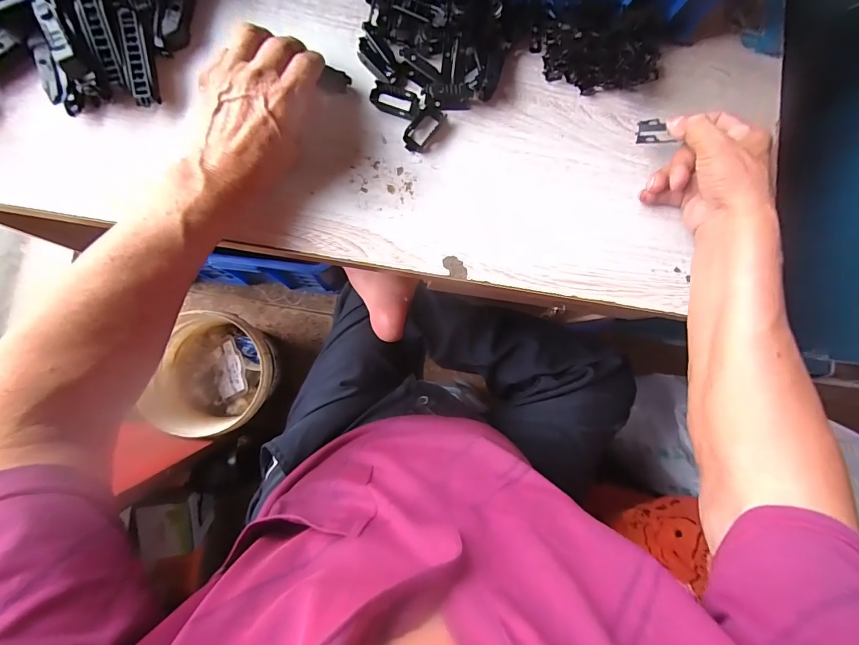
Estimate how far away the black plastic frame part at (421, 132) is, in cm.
38.1
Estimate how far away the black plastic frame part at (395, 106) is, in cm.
37.7
